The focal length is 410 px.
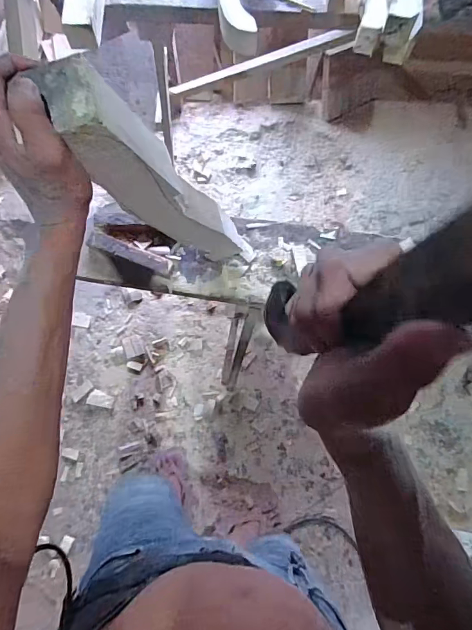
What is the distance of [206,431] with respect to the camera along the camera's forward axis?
151.6 centimetres

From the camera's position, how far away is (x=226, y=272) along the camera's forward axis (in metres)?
0.95

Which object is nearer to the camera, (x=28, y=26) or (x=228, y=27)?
(x=228, y=27)

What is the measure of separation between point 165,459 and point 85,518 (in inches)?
11.86

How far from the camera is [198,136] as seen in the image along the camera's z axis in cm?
181.7

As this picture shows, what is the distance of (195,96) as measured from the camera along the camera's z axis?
75.32 inches

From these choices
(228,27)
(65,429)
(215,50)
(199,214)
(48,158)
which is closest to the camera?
(48,158)

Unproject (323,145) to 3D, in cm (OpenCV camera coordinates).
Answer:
(40.3, -78.6, 182.3)

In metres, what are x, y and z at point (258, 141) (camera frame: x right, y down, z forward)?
(0.101, -0.800, 1.824)

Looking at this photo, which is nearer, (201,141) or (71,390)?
(71,390)

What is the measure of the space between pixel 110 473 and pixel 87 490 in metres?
0.09

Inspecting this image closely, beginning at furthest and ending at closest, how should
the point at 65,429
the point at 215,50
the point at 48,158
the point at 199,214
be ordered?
the point at 215,50, the point at 65,429, the point at 199,214, the point at 48,158

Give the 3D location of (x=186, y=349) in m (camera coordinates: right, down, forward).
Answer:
(-0.189, 0.124, 1.581)

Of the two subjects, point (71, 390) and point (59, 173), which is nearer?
point (59, 173)

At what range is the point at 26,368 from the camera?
1.191ft

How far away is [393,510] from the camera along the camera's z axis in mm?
289

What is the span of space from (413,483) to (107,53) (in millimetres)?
1850

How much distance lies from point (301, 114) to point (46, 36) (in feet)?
3.89

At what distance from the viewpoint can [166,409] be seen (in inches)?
60.09

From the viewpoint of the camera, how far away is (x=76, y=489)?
1.45 metres

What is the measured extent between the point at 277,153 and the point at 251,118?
0.700ft

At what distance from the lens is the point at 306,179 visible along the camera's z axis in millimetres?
1788

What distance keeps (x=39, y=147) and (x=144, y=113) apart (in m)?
1.64
